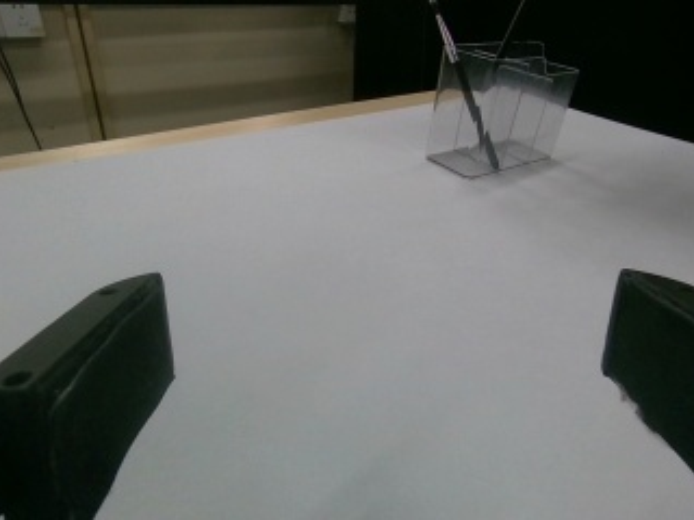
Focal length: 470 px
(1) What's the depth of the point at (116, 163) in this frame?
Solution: 38.5 cm
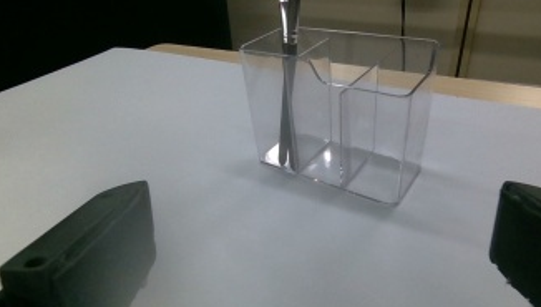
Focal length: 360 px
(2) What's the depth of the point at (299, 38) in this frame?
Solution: 29.0 cm
